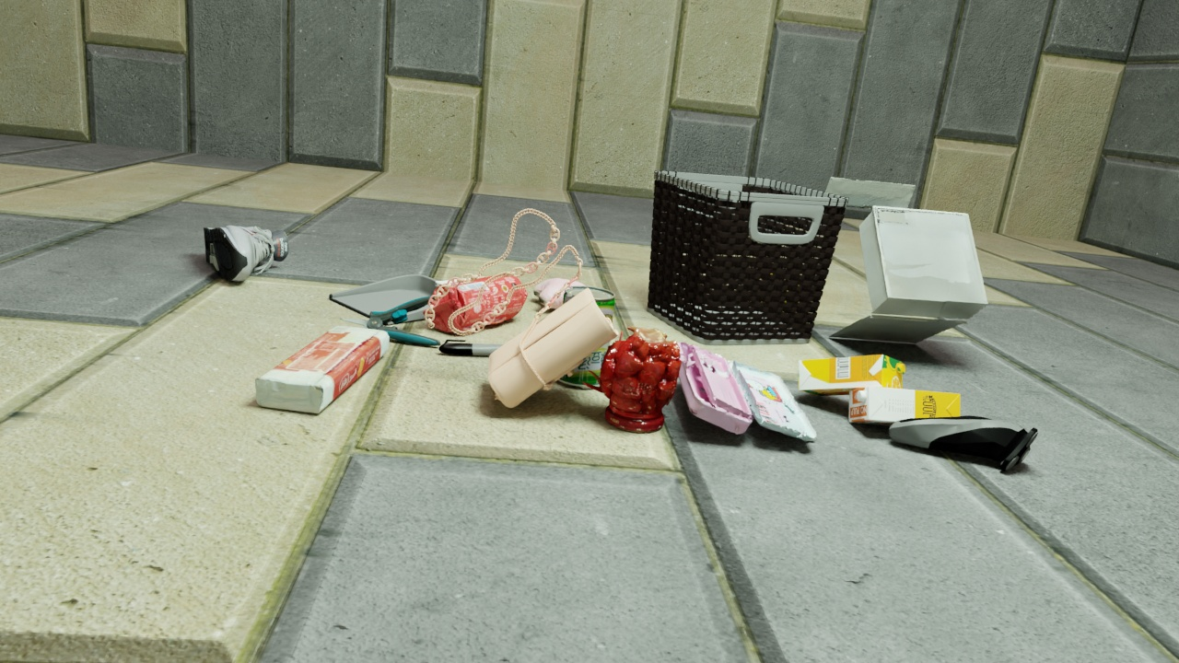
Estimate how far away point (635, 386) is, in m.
0.927
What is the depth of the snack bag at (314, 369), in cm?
100.7
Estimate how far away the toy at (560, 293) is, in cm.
144.4
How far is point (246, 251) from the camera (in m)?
1.407
